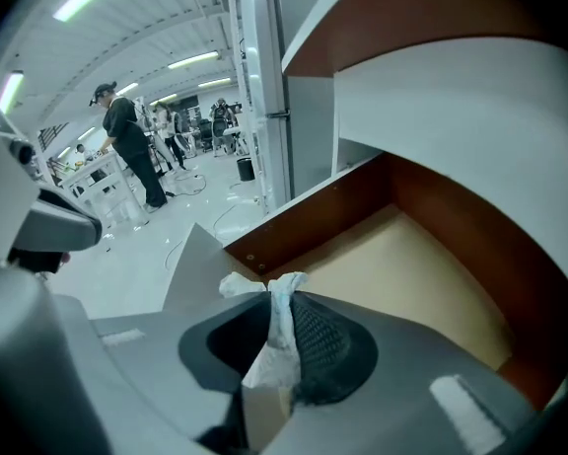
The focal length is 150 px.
| greater camera distance (point 191,152, point 170,180) | Point 191,152. |
| point 370,133 depth value | 4 in. |
| farther from camera (point 149,253 vs point 404,295) | Point 149,253. |
